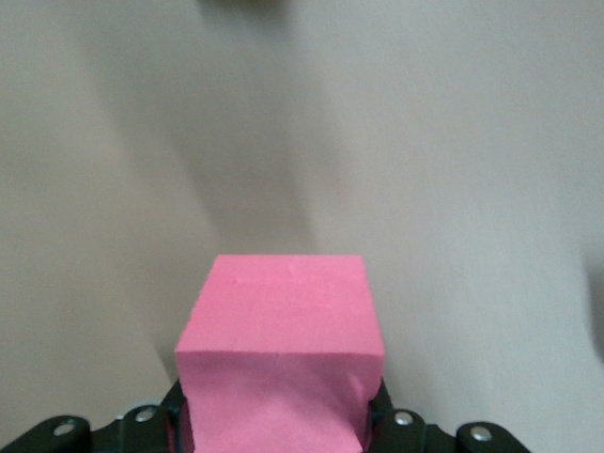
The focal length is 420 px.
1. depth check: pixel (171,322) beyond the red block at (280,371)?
yes
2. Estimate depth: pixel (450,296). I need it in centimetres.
27.3 cm
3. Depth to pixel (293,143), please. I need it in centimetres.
27.1 cm
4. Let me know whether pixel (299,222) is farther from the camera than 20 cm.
yes
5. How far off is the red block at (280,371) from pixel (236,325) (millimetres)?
19 mm
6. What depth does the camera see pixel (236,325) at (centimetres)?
12.4 cm
